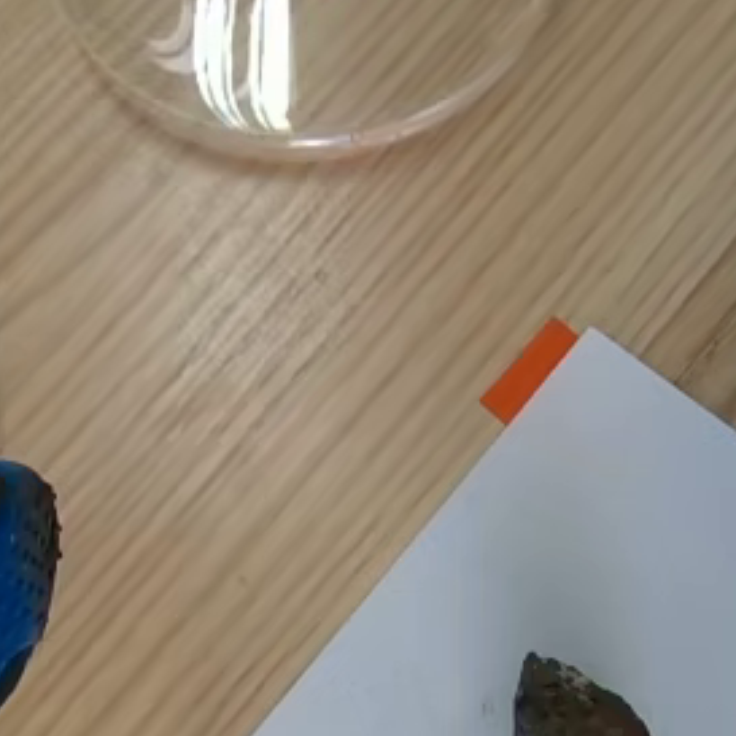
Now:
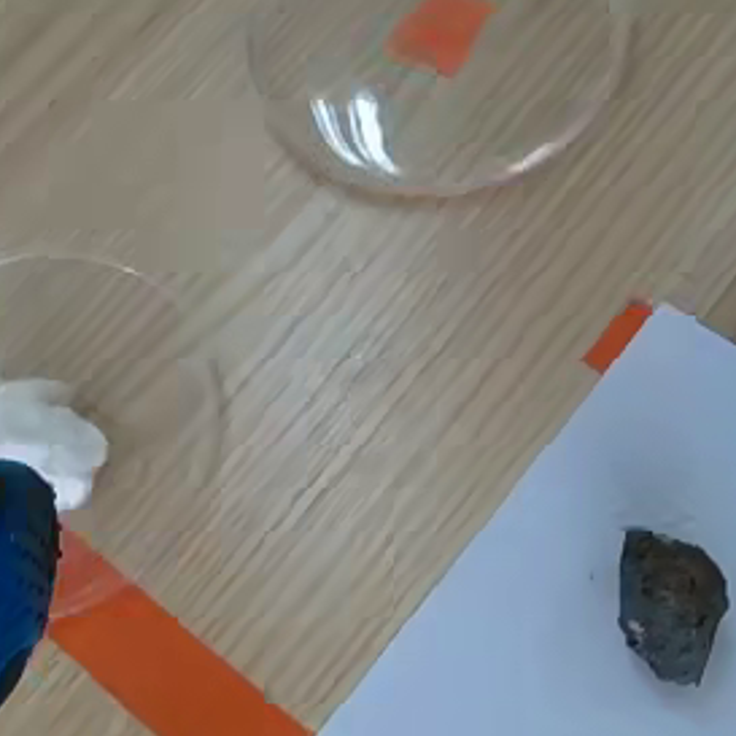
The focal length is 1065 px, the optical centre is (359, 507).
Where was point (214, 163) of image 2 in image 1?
[2, 96]
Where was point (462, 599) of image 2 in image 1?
[309, 729]
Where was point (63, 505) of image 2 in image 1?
out of view
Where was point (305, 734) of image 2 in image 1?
out of view
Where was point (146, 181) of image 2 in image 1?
out of view
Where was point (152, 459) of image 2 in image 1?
out of view
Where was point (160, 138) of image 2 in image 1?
out of view
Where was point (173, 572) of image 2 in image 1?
out of view
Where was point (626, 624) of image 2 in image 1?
out of view
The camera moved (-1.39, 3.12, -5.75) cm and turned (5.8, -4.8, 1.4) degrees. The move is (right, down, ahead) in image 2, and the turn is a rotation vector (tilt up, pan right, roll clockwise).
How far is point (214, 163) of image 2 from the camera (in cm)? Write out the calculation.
Same point in image 1: (2, 96)
Lens distortion: small
Corrected for the turn = (2, 96) rotated by (-5.8, 4.8, -1.4) degrees = (100, 231)
Disparity in x = 100 − 214 = -114 px
Pixels from centre = 100 − 359 = -259 px
Depth = (focal length × move right − pixels from centre × move ahead) / disparity = (1065 × (-1.39) − (-259) × (-5.75)) / (-114) = (-1480.35 − 1489.25) / (-114) = -2969.6 / (-114) = 26.0 cm
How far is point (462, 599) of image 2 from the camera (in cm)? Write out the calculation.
Same point in image 1: (309, 729)
Lens distortion: small
Corrected for the turn = (309, 729) rotated by (-5.8, 4.8, -1.4) degrees = (405, 844)
Disparity in y = 844 − 599 = 245 px
Pixels from centre = 844 − 507 = 337 px
Depth = (focal length × move down − pixels from centre × move ahead) / disparity = (1065 × 3.12 − 337 × (-5.75)) / 245 = (3322.8 − (-1937.75)) / 245 = 5260.55 / 245 = 21.5 cm
